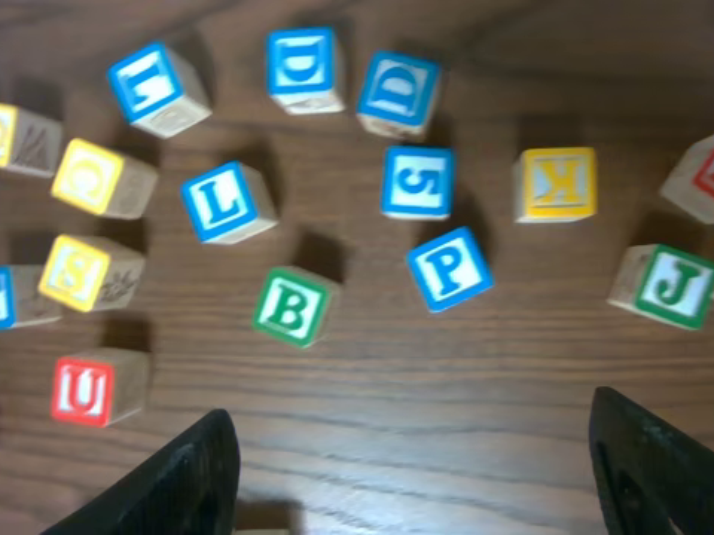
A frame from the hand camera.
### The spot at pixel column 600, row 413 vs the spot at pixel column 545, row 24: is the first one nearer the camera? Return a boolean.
True

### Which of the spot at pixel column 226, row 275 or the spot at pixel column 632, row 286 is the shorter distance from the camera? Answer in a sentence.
Looking at the spot at pixel column 226, row 275 and the spot at pixel column 632, row 286, the camera sits closer to the spot at pixel column 632, row 286.

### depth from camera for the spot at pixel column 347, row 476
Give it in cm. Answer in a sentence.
The distance from the camera to the spot at pixel column 347, row 476 comes out to 25.3 centimeters.

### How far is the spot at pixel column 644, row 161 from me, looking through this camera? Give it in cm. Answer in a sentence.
The distance between the lens and the spot at pixel column 644, row 161 is 22.5 centimeters.

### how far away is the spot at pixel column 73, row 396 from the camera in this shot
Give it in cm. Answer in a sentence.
The estimated depth of the spot at pixel column 73, row 396 from the camera is 24.6 centimeters.

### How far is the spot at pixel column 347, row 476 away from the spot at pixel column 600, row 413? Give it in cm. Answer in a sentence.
The Euclidean distance from the spot at pixel column 347, row 476 to the spot at pixel column 600, row 413 measures 19.1 centimeters.

